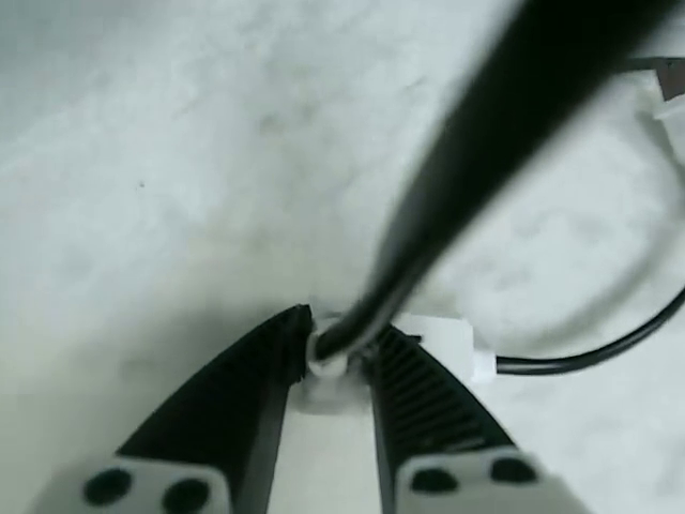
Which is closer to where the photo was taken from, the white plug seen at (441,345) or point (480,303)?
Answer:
The white plug seen at (441,345).
